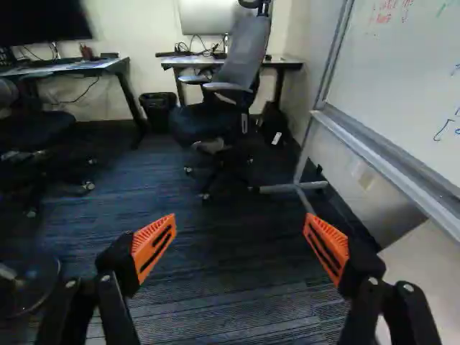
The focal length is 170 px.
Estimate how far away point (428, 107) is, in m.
0.434
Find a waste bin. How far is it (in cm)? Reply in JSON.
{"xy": [157, 111], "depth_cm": 188.8}
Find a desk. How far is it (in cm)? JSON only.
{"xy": [287, 64], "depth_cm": 153.3}
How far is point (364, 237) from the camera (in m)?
1.012
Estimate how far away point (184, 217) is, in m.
1.181
